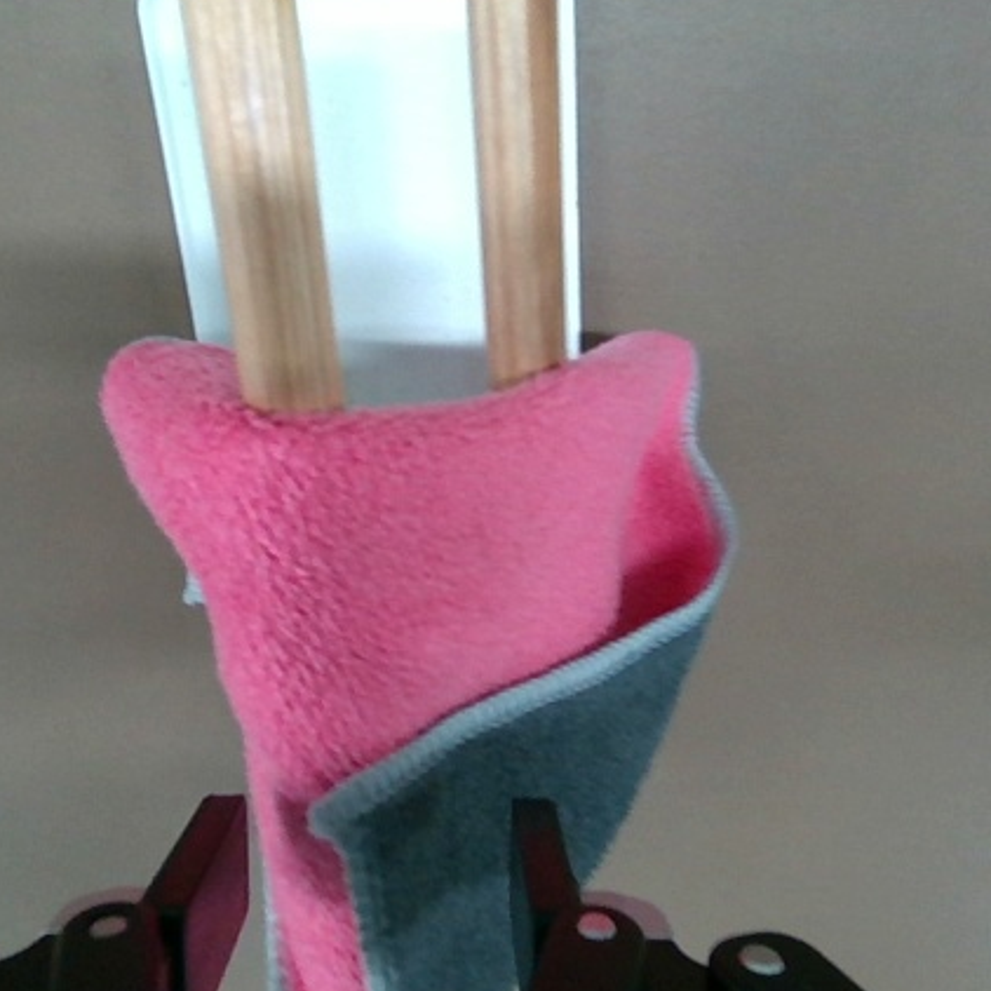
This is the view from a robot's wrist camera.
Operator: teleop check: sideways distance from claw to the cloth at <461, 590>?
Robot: 0.6 inches to the right.
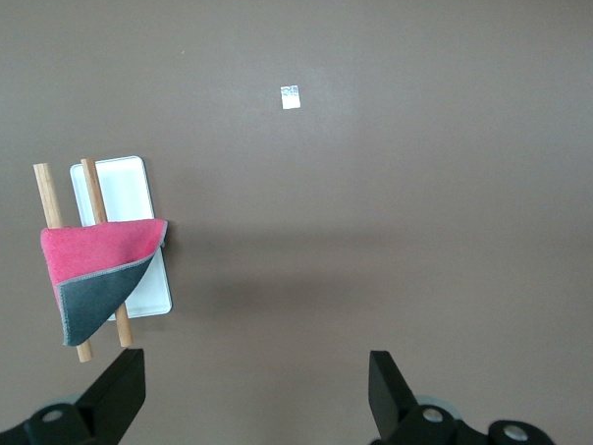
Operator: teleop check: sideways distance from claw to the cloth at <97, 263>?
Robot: 8.3 inches to the left.
